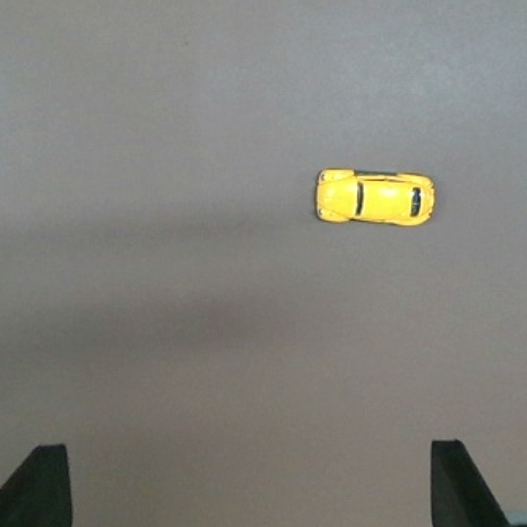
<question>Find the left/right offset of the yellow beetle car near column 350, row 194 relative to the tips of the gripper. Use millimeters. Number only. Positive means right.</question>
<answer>64</answer>
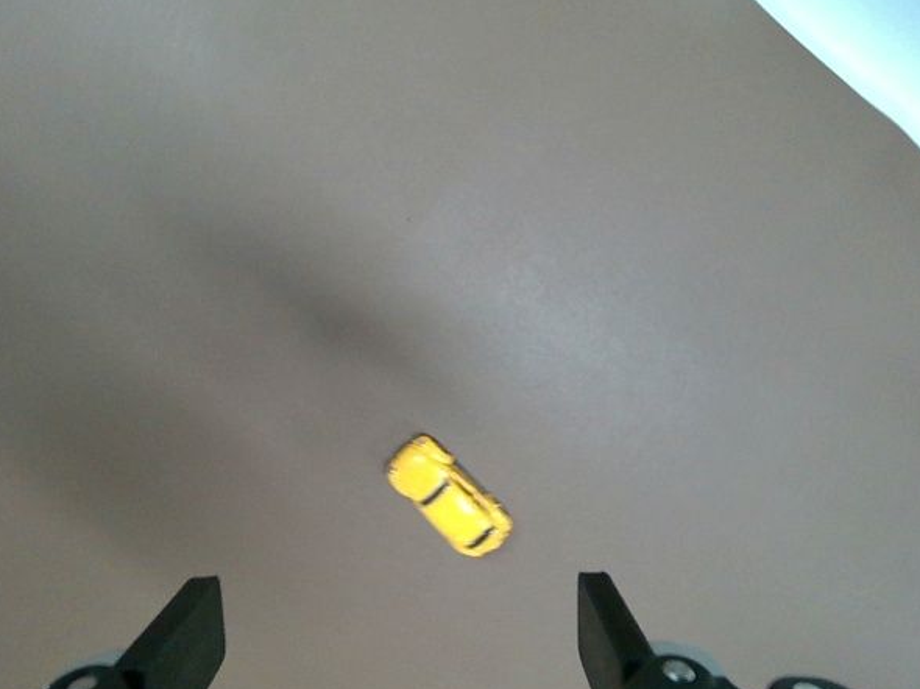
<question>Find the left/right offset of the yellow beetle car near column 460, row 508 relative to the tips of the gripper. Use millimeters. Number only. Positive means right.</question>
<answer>27</answer>
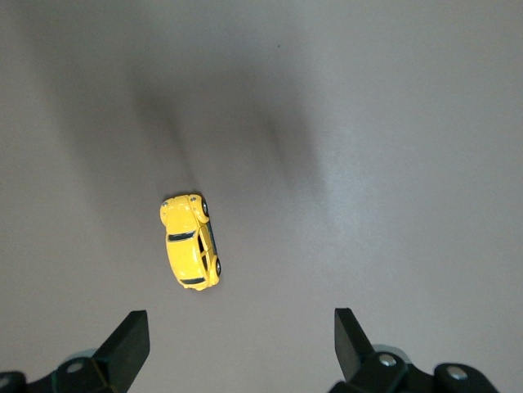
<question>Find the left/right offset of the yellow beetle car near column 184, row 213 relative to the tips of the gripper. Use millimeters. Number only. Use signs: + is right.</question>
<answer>-67</answer>
